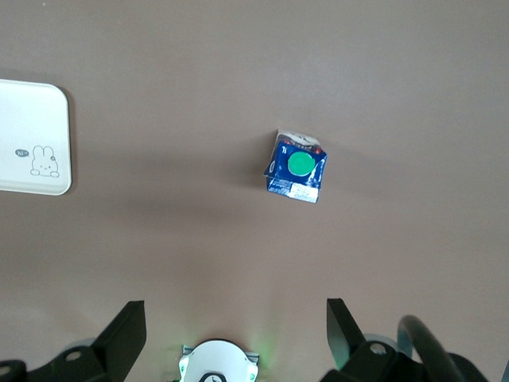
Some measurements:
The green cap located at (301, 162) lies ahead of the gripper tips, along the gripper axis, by 10.3 in.
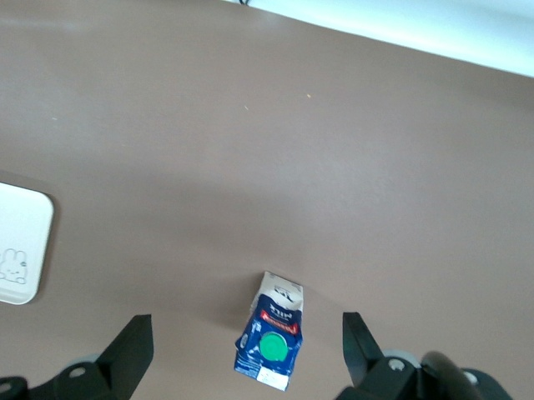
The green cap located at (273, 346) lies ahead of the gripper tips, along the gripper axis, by 9.0 in.
